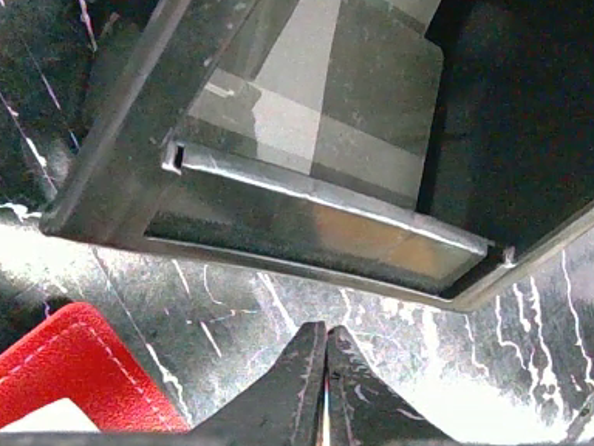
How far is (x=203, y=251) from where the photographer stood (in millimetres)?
119

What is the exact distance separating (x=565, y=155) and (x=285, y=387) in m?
0.10

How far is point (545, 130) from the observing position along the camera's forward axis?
0.513 ft

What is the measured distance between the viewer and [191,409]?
0.16m

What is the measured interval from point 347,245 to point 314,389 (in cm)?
4.2

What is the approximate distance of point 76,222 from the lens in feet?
0.33

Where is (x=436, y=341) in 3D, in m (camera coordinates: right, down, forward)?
(0.051, 0.043, 0.213)

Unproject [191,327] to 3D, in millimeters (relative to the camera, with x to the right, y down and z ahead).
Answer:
(-27, 27, 156)

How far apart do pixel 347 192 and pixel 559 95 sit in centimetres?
7.1

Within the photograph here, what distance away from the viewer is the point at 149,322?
0.491ft

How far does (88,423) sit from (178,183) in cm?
4.4

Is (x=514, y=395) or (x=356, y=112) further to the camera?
(x=514, y=395)

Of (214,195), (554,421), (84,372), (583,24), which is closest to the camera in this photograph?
(214,195)

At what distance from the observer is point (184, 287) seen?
0.15 meters

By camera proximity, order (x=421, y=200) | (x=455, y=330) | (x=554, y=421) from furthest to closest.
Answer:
1. (x=554, y=421)
2. (x=455, y=330)
3. (x=421, y=200)

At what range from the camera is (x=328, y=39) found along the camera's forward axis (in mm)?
161

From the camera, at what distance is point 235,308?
164 millimetres

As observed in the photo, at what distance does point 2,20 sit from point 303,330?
0.09m

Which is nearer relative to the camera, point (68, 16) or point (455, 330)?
point (68, 16)

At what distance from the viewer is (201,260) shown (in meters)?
0.12

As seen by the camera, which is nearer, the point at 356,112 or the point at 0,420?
the point at 0,420

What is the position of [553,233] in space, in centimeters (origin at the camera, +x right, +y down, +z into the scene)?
(6.5, 0.3, 15.0)

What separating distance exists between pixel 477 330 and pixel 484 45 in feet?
0.35
